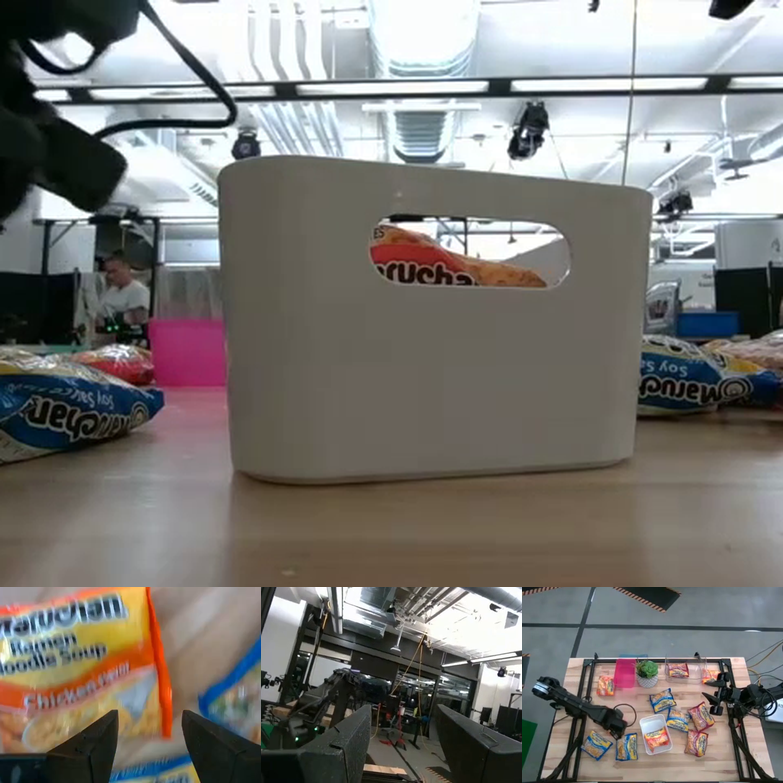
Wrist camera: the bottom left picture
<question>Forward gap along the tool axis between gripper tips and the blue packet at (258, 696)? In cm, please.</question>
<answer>approximately 2.0 cm</answer>
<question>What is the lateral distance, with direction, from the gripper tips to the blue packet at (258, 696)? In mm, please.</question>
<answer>right 79 mm</answer>
